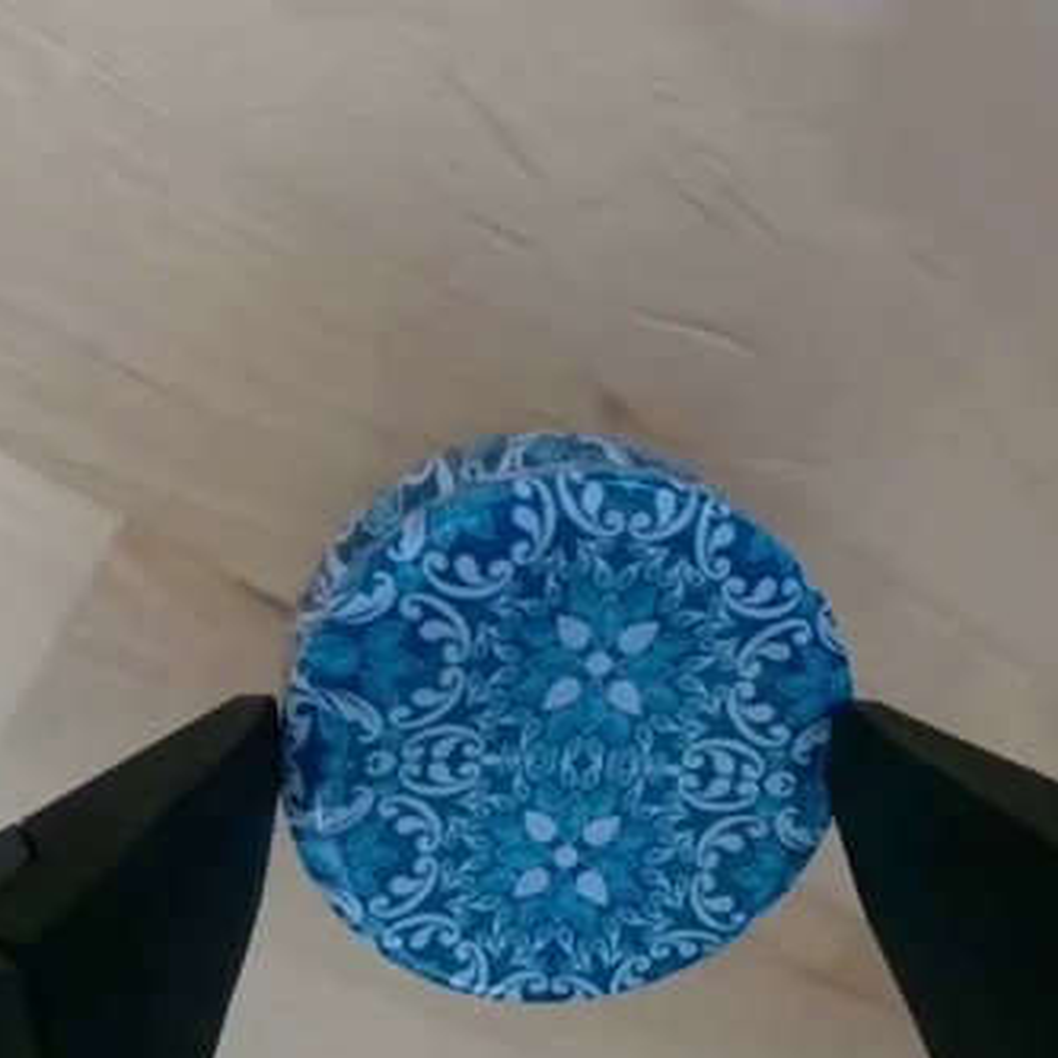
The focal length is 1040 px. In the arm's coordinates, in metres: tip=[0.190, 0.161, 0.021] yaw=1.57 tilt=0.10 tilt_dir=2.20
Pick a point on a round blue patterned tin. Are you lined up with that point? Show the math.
Round blue patterned tin: at (562, 718)
Spot straight below the gripper: (568, 743)
Error right in the picture ≈ -0.002 m
Error up in the picture ≈ 0.006 m
Picture right, in the arm's axes = (cos(yaw), sin(yaw)) = (cos(1.57), sin(1.57)) = (0.001, 1.000)
Picture up, in the arm's axes = (-sin(yaw), cos(yaw)) = (-1.000, 0.001)
Move = error right × picture right + error up × picture up = -0.002 × (0.001, 1.000) + 0.006 × (-1.000, 0.001) = (-0.006, -0.002) m
Goal = tip + move = (0.190, 0.161) + (-0.006, -0.002) = (0.184, 0.159) m
Distance to move = √((-0.006)² + (-0.002)²) = 0.006 m
Lined up (within 0.02 m)? 0.006 < 0.02, so yes
